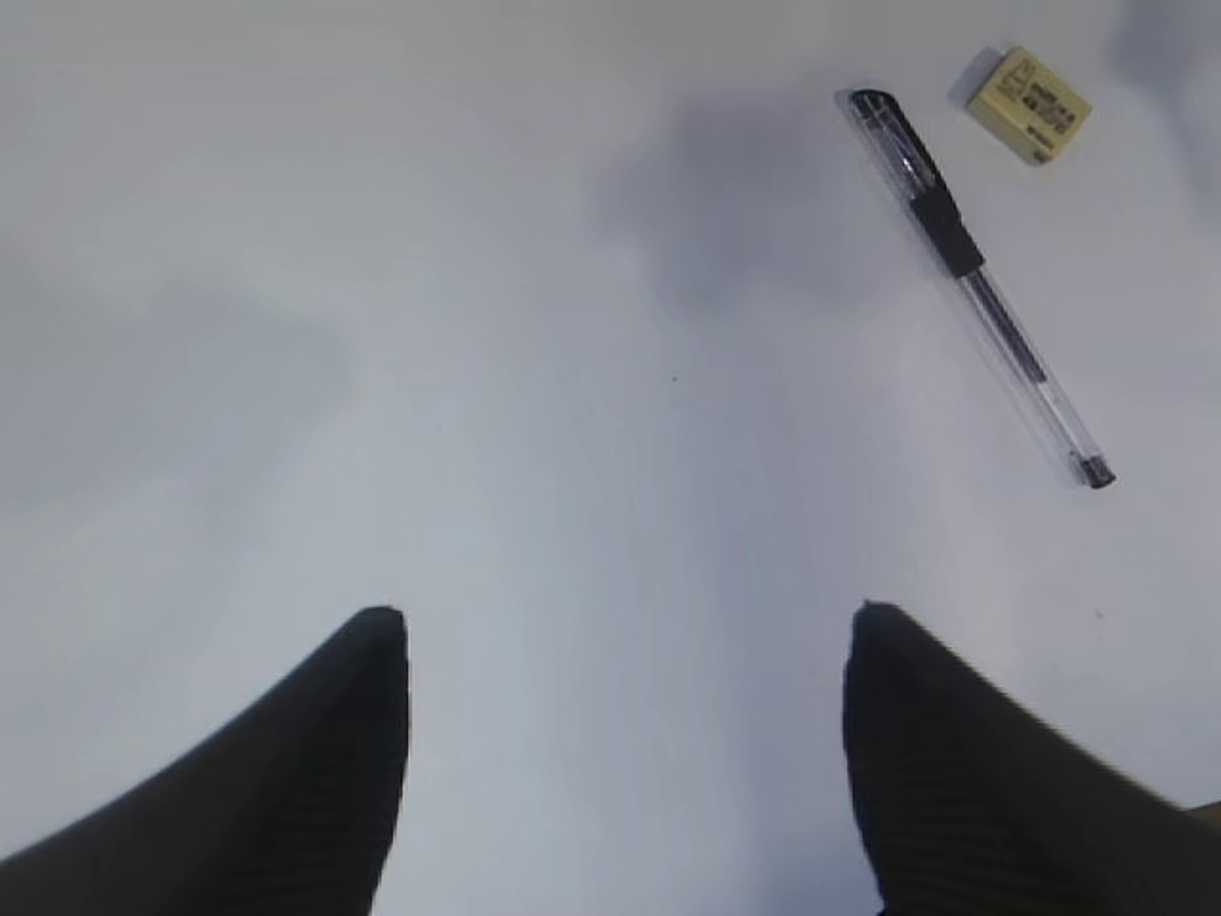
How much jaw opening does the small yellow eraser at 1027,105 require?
1.2 inches
